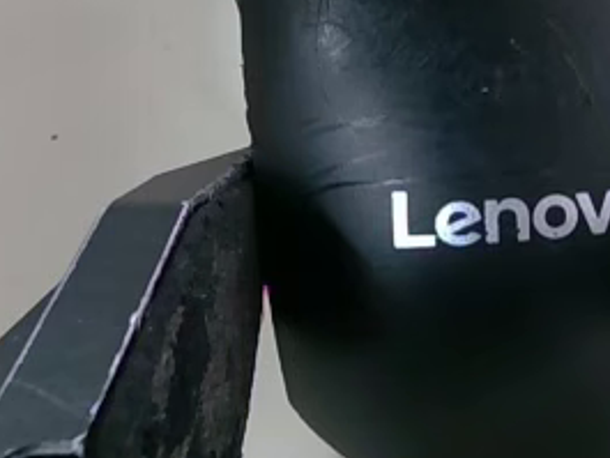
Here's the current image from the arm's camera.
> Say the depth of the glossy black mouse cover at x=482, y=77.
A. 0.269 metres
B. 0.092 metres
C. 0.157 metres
B
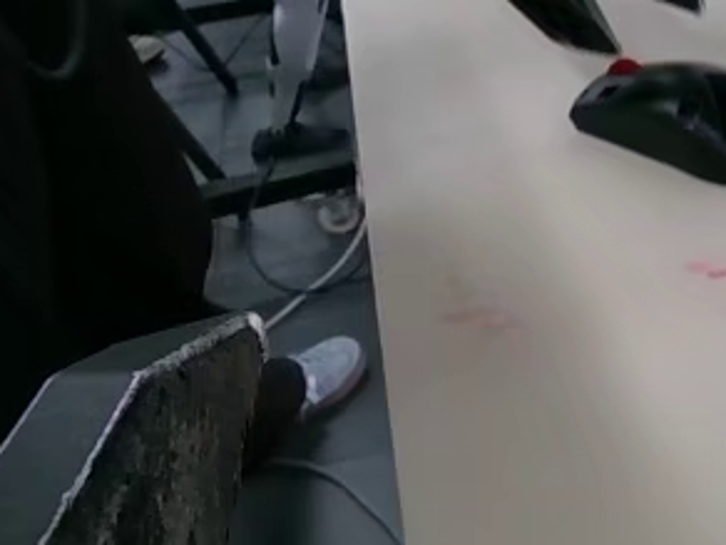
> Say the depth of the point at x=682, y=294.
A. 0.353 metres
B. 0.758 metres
A
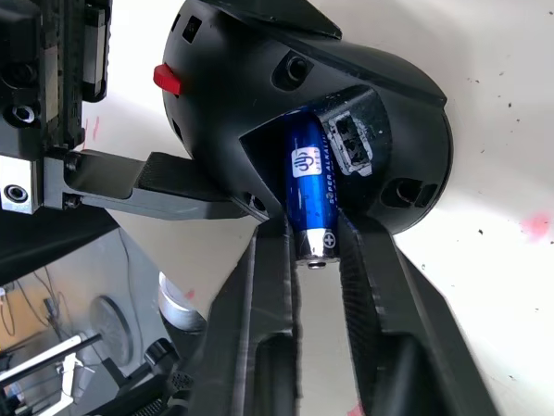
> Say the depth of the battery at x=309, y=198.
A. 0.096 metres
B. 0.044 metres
A
